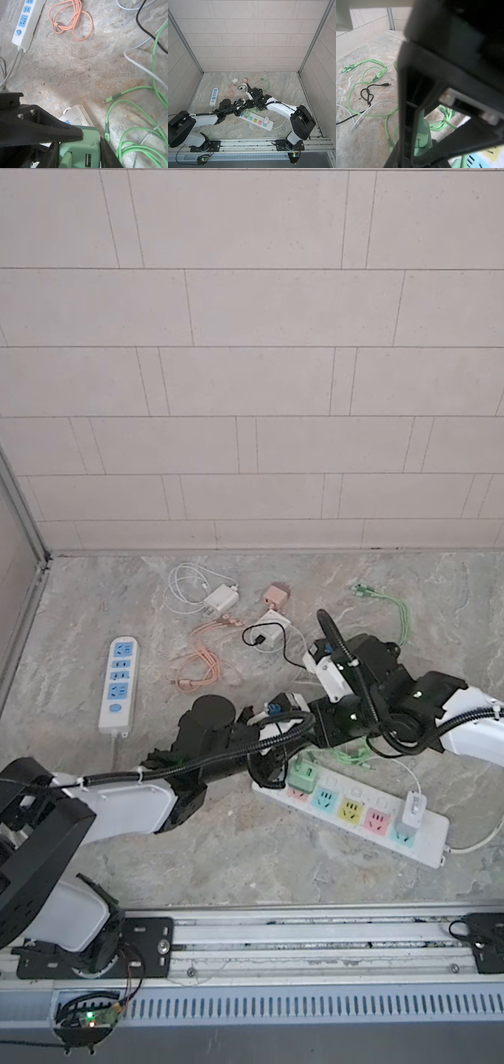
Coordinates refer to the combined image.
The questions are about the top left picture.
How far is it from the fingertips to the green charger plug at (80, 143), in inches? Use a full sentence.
The gap between the jaw tips and the green charger plug at (80, 143) is about 0.4 inches.
